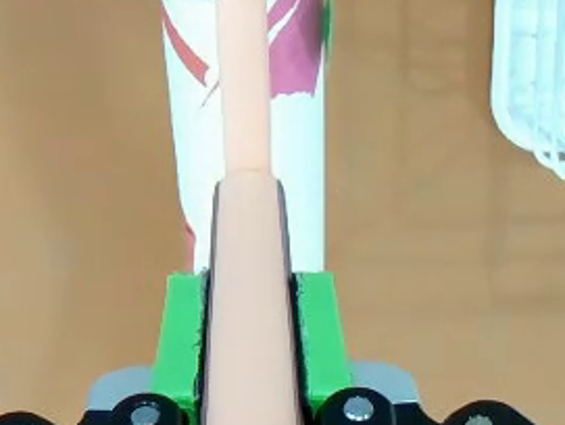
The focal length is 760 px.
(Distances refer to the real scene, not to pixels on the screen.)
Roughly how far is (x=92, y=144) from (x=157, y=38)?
0.240 ft

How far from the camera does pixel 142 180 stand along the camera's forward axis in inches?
17.23

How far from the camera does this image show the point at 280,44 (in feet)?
0.56

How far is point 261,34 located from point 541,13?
301mm

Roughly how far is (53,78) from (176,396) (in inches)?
13.17

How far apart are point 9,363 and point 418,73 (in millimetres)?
316

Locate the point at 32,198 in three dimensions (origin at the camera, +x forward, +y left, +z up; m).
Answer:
(0.439, 0.150, 0.006)

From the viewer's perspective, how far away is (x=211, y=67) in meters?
0.17

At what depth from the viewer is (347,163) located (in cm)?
44.0

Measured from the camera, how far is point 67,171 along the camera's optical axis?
435 millimetres

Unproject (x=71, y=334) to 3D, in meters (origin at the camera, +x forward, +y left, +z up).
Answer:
(0.464, 0.132, -0.079)

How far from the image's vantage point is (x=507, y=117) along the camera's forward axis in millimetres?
435

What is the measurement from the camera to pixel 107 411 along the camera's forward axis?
0.12 m

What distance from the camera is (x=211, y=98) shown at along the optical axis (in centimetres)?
17.4

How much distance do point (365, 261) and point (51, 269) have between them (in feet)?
0.63

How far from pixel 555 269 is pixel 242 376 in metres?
0.38

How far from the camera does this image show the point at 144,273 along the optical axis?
454mm

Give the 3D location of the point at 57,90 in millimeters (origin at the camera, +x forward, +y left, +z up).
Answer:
(421, 130, 69)
